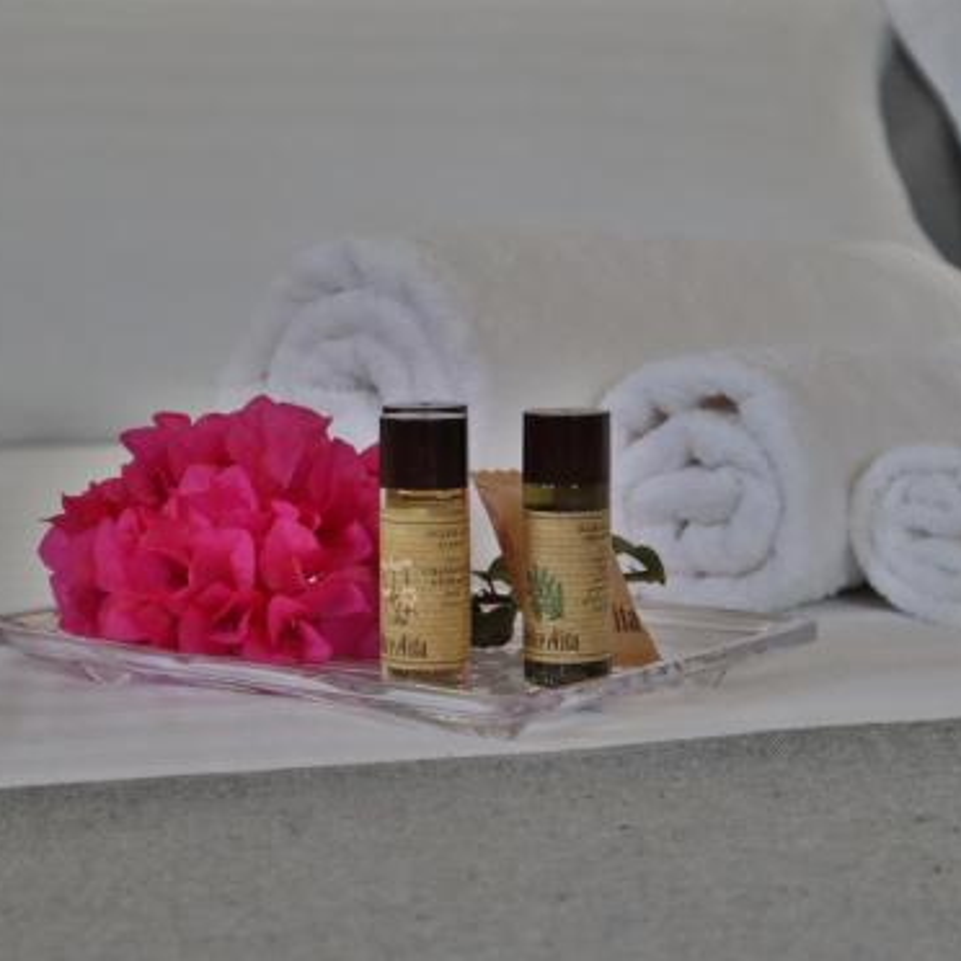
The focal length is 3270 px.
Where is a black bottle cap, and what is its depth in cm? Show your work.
Location: (564, 445)
Edges: (523, 443), (608, 448)
Span in the image = √((608 - 523)² + (448 - 443)²) = 85 px
Physical span ≈ 2.5 cm
Depth = focal length × physical span / span in the image = 3270 × 2.5 / 85 = 96.2 cm
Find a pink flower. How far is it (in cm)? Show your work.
Location: (226, 541)
Edges: (40, 551), (378, 530)
Span in the image = √((378 - 40)² + (551 - 530)²) = 339 px
Physical span ≈ 10.3 cm
Depth = focal length × physical span / span in the image = 3270 × 10.3 / 339 = 99.4 cm
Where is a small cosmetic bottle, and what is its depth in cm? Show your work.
Location: (567, 546)
Edges: (564, 409), (567, 683)
Span in the image = √((567 - 564)² + (683 - 409)²) = 274 px
Physical span ≈ 8.0 cm
Depth = focal length × physical span / span in the image = 3270 × 8.0 / 274 = 95.5 cm
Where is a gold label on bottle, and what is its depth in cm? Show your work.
Location: (424, 587)
Edges: (424, 507), (424, 670)
Span in the image = 670 - 507 = 163 px
Physical span ≈ 4.8 cm
Depth = focal length × physical span / span in the image = 3270 × 4.8 / 163 = 96.3 cm
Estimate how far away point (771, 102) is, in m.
1.54
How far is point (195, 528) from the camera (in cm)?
98.4
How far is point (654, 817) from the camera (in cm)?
84.4
